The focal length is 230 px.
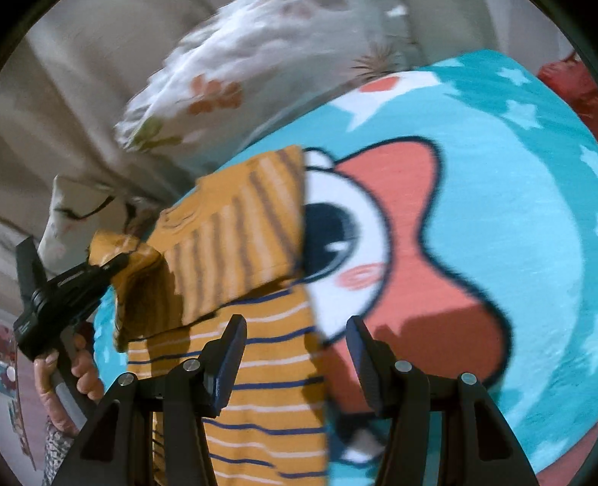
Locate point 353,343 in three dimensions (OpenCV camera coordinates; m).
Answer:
(0.026, 0.047, 0.100)

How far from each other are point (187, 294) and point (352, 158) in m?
0.254

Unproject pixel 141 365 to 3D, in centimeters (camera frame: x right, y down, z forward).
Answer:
(-25.3, 19.1, 27.4)

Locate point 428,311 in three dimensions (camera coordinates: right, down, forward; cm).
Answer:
(9.6, 4.9, 14.8)

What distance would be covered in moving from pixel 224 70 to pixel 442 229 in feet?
1.009

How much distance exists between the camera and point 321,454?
0.420 ft

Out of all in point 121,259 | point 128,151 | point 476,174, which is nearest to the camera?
point 476,174

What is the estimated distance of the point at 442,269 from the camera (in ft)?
0.505

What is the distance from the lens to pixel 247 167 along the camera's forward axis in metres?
0.305

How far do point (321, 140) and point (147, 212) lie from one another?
41.4cm

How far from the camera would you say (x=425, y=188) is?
0.186 metres

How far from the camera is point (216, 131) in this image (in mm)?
317

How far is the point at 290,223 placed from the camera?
0.731 ft

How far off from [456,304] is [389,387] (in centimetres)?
11.2

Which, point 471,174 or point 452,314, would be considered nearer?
point 452,314

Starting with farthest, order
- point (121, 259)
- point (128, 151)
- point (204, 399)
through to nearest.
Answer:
1. point (128, 151)
2. point (121, 259)
3. point (204, 399)

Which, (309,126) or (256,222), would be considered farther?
(309,126)

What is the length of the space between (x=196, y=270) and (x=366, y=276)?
0.667 feet

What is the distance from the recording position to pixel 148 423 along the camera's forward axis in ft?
0.167

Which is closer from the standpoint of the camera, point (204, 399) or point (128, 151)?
point (204, 399)

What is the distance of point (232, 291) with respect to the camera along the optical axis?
225 millimetres

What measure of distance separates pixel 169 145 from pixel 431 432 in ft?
1.575

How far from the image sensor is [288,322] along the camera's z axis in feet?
0.642
